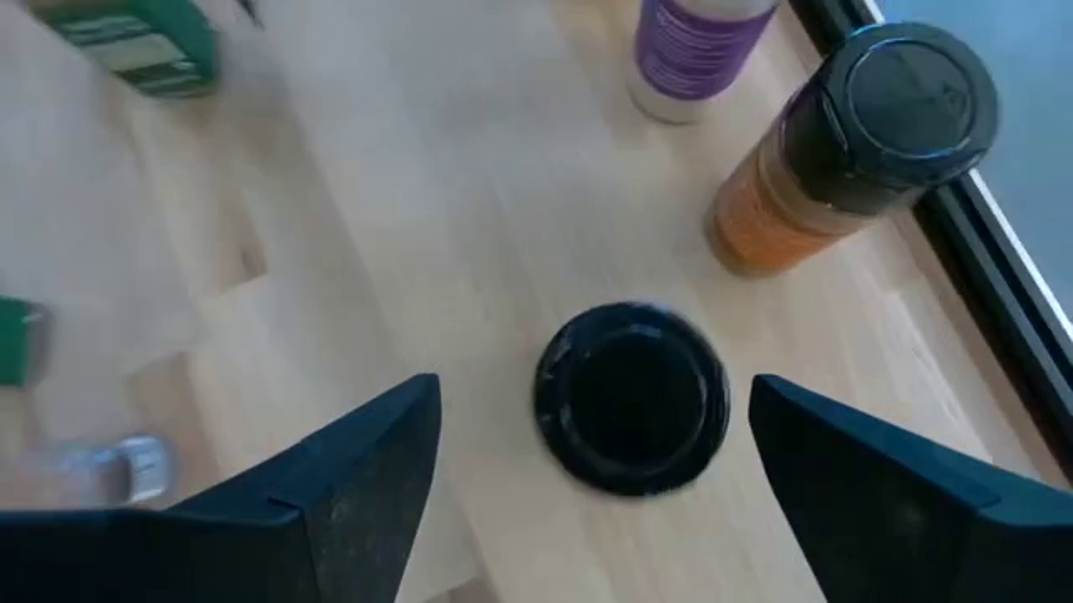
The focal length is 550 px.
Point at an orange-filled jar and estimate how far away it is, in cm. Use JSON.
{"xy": [884, 128], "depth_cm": 12.8}
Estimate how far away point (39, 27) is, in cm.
30.6
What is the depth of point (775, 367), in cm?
22.4
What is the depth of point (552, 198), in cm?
23.7
